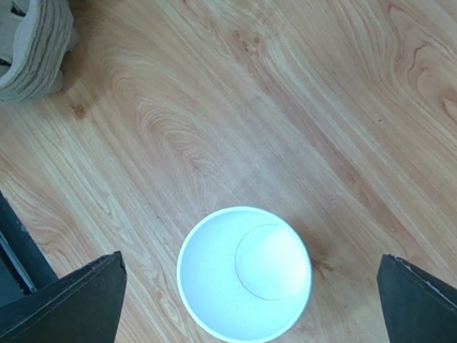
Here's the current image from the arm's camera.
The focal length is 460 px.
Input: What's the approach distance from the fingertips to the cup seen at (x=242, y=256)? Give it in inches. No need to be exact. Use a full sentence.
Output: In the pointing direction, the distance still to close between the jaws and the cup seen at (x=242, y=256) is 5 inches.
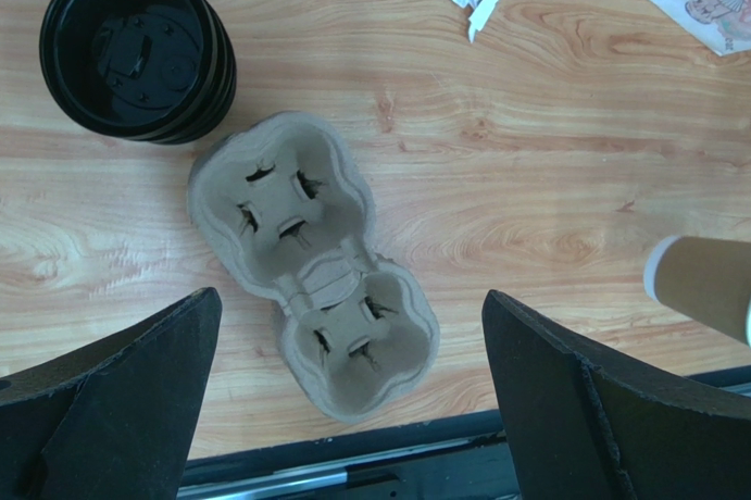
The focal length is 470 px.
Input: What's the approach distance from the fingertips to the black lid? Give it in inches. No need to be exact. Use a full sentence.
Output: In the pointing direction, the distance still to close between the jaws and the black lid is 6 inches.
